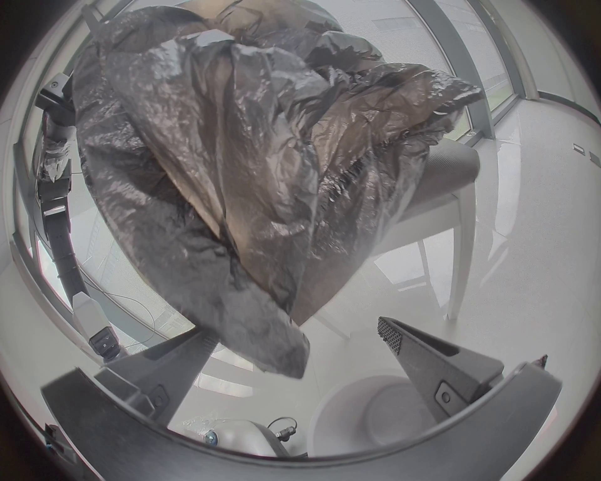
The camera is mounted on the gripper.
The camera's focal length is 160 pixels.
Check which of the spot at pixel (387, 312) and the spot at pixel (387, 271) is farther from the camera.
The spot at pixel (387, 271).
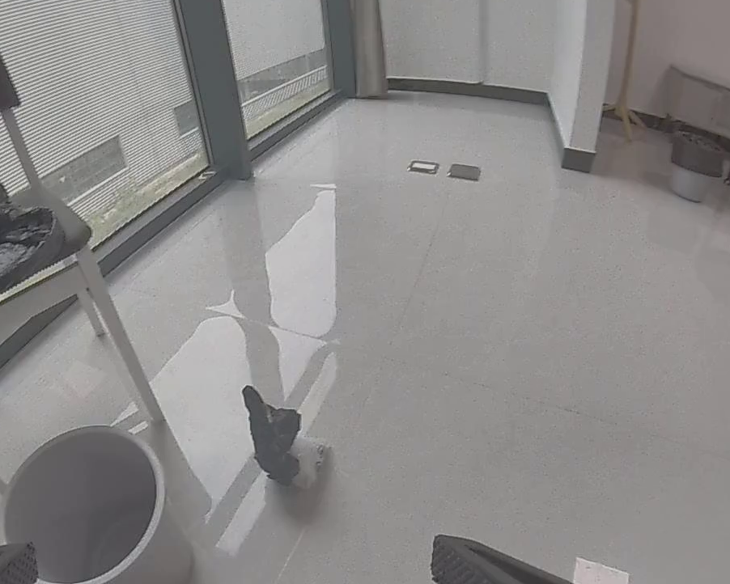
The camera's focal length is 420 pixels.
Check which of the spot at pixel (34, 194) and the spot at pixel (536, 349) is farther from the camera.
The spot at pixel (536, 349).
